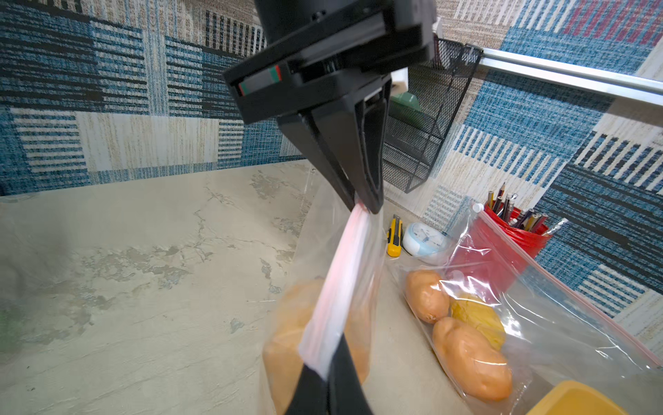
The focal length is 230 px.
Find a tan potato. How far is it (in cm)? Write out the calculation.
Pixel: (477, 366)
Edge pixels: (453, 378), (489, 343)
Size in pixels = sqrt((489 - 453)^2 + (378 - 343)^2) = 50 px
True size ≈ 5.9 cm
Depth = focal length * true size / size in pixels = 230 * 5.9 / 50 = 27.1 cm
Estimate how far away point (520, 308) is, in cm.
33.1
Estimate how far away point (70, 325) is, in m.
0.242
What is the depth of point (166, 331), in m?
0.261
